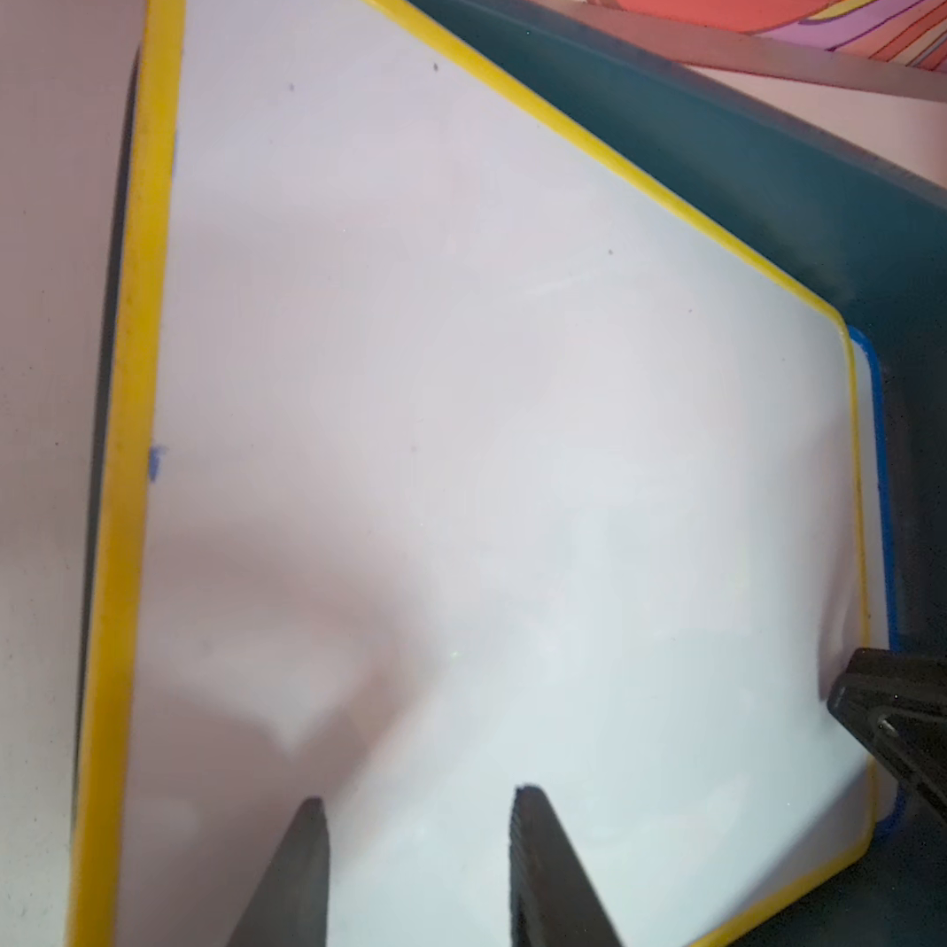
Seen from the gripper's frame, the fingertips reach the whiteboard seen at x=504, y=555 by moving 0.02 m right, 0.02 m up and 0.05 m forward.
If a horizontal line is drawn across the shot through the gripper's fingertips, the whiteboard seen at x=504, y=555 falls above it.
